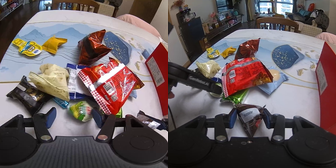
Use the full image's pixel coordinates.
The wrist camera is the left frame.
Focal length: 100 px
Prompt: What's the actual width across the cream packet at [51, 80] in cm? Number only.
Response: 6.0

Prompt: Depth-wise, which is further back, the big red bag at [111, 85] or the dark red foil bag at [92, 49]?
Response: dark red foil bag

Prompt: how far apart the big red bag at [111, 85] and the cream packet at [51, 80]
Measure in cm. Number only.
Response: 9.9

